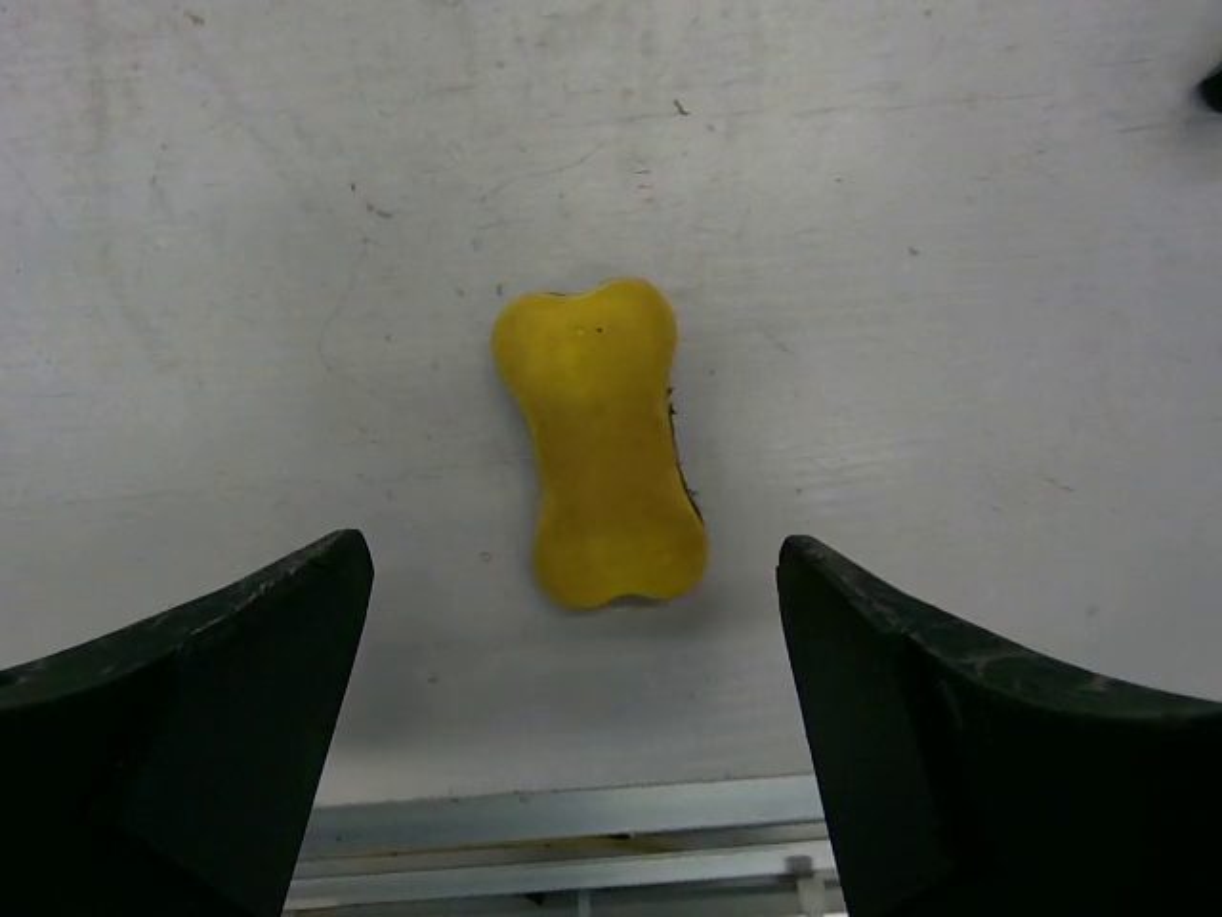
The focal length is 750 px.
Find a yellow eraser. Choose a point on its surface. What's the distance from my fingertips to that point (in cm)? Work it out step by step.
Where the fingertips would meet: pixel (569, 550), depth ≈ 14.9 cm
Yellow eraser: pixel (583, 362), depth ≈ 15.9 cm
Ahead = object depth − fingertip depth = 15.9 − 14.9 = 1.0 cm
Right of the fingertips ≈ 0.3 cm
Down from the fingertips ≈ -3.9 cm
Total distance = √(ahead² + right² + down²) = √(1.0² + 0.3² + (-3.9)²) = 4.0 cm
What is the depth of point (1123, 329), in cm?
17.4
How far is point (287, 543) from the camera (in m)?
0.192
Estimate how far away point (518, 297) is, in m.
0.177
